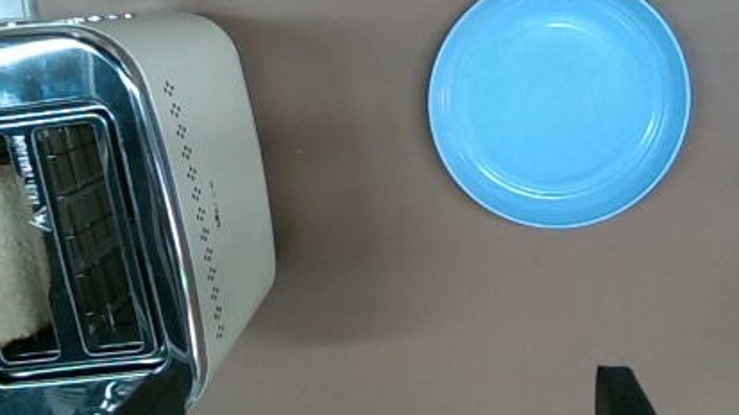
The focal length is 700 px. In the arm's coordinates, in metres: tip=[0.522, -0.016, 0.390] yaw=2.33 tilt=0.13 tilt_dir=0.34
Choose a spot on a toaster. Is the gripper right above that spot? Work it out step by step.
Toaster: pixel (120, 117)
Spot straight below the gripper: (451, 97)
Gap right in the picture ≈ -0.175 m
Gap up in the picture ≈ 0.022 m (as if seen from straight overhead; perspective puts the point's pixel below the landing spot)
Picture right, in the arm's axes = (cos(yaw), sin(yaw)) = (cos(2.33), sin(2.33)) = (-0.688, 0.725)
Picture up, in the arm's axes = (-sin(yaw), cos(yaw)) = (-0.725, -0.688)
Move = gap right × picture right + gap up × picture up = -0.175 × (-0.688, 0.725) + 0.022 × (-0.725, -0.688) = (0.104, -0.142) m
New position = tip + move = (0.522, -0.016) + (0.104, -0.142) = (0.626, -0.158) m
Distance to move = √(0.104² + (-0.142)²) = 0.176 m
Lined up (within 0.02 m)? 0.176 ≥ 0.02, so no
